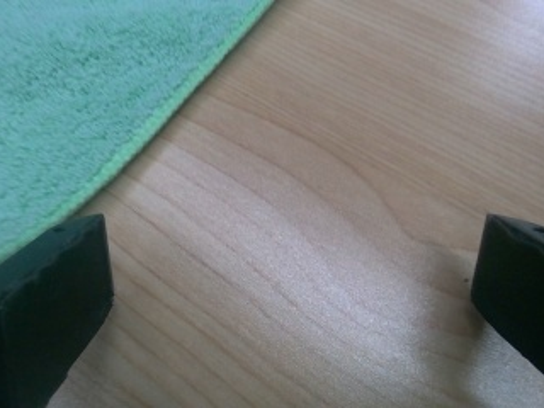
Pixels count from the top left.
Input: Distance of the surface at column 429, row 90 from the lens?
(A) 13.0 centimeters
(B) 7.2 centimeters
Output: (A)
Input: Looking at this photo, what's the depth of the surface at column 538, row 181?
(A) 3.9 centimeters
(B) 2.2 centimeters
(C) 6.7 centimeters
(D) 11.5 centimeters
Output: (D)
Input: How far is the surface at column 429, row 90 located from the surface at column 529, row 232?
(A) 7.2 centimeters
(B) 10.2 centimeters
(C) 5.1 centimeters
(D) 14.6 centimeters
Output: (A)
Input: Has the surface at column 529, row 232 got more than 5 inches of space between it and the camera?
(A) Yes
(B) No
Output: (B)
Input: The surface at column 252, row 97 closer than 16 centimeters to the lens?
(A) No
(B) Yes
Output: (B)
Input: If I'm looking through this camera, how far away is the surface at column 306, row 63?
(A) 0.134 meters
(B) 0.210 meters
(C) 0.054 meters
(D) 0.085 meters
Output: (A)
